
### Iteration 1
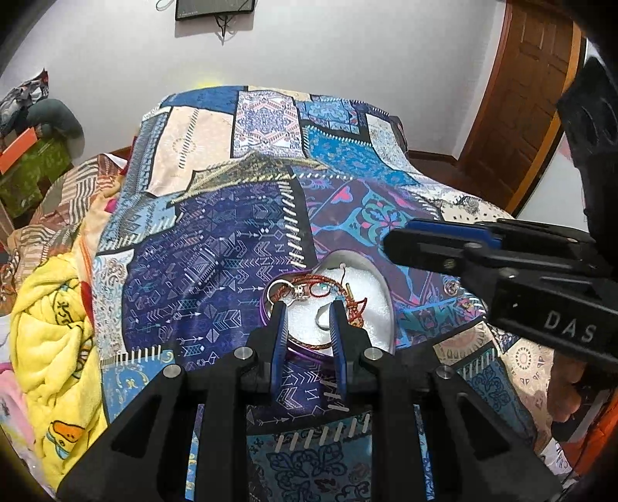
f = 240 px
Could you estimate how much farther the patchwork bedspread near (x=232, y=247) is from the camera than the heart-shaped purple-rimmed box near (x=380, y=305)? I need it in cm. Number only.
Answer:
3.8
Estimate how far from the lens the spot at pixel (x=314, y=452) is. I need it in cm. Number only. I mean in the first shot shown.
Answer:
11.4
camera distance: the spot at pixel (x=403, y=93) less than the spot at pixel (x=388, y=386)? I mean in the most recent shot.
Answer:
no

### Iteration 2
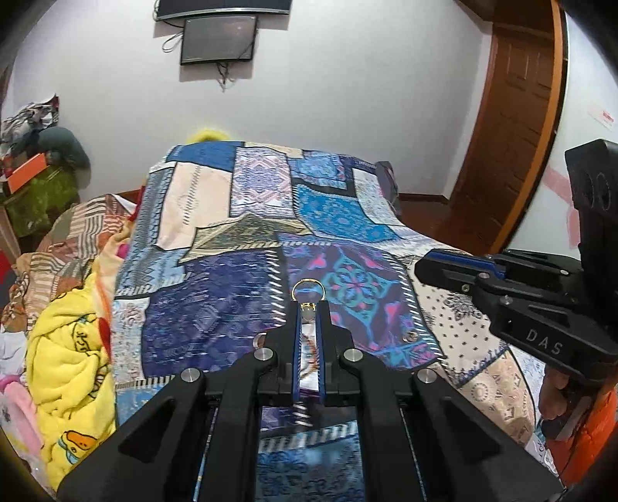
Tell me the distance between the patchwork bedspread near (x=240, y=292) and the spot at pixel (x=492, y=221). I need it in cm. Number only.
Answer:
201.0
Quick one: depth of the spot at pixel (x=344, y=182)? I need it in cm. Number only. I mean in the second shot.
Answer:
75.6
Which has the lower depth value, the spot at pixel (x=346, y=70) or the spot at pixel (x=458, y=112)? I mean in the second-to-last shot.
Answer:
spot at pixel (x=346, y=70)
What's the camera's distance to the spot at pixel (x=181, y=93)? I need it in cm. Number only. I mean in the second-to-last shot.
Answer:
50.2
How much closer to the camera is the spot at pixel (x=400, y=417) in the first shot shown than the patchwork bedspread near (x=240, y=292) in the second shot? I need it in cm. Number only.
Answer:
23.5
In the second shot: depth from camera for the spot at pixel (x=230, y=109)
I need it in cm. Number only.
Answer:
114.2
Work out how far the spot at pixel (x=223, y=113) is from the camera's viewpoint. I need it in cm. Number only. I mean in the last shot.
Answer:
114.9
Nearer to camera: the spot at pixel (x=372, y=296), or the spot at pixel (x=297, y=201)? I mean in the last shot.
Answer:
spot at pixel (x=372, y=296)
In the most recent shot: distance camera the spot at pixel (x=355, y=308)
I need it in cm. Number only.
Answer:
30.8
